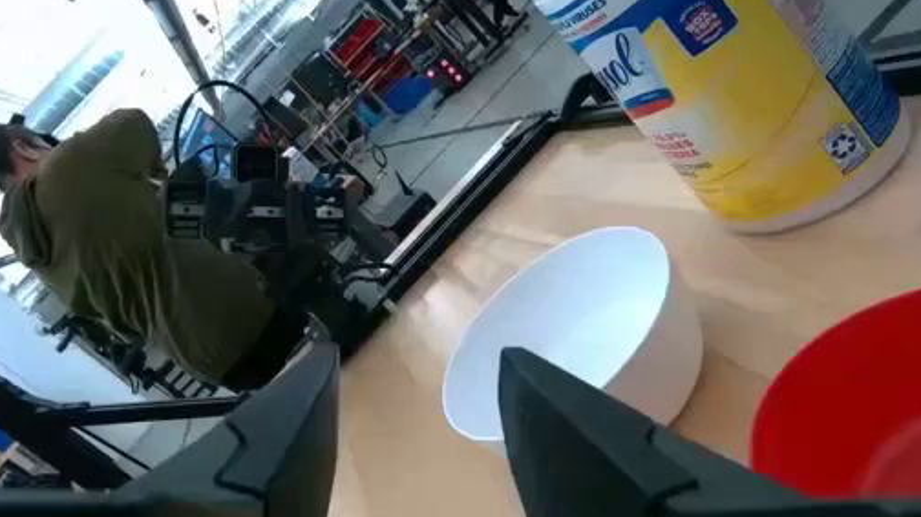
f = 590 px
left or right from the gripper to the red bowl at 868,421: Right
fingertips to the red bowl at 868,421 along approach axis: 3.6 in
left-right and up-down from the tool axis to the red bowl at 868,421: Right 6.9 in, down 2.8 in
